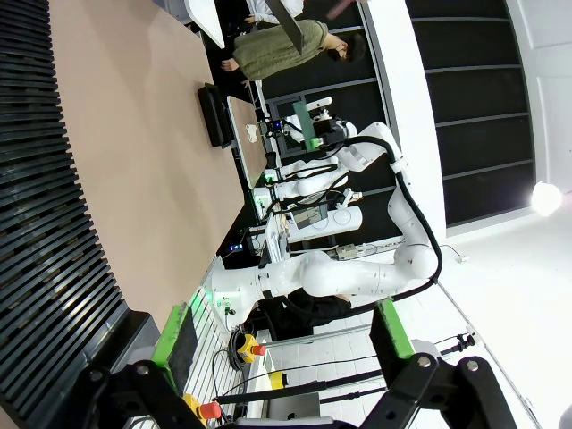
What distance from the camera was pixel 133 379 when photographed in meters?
0.09

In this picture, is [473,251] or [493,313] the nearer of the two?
[493,313]

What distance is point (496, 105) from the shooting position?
4374mm

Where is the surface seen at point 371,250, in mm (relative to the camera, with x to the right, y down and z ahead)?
(1392, 507, 5106)

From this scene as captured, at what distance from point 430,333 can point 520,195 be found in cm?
366.9

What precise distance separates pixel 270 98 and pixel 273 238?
3000mm

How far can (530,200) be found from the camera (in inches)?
192.99

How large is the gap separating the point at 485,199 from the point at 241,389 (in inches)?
213.30

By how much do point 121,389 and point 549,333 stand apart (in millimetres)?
3795

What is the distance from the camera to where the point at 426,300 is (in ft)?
12.22

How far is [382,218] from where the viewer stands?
5128mm

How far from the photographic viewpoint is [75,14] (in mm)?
287

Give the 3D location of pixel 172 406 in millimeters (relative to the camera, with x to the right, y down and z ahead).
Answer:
(-35, 57, 83)

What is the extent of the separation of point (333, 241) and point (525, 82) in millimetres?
4540

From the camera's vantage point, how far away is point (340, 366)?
3.13 metres

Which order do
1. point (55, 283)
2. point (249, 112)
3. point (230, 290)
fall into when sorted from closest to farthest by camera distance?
point (55, 283)
point (230, 290)
point (249, 112)

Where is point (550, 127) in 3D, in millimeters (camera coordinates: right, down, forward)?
(4513, -1569, 4026)

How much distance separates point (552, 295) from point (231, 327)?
389.7 centimetres

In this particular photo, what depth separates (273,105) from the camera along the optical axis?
15.129 feet

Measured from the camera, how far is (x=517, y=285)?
10.867 ft

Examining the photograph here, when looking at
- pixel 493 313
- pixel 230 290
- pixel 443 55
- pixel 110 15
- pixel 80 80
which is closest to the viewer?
pixel 80 80

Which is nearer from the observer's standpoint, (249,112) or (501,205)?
(249,112)
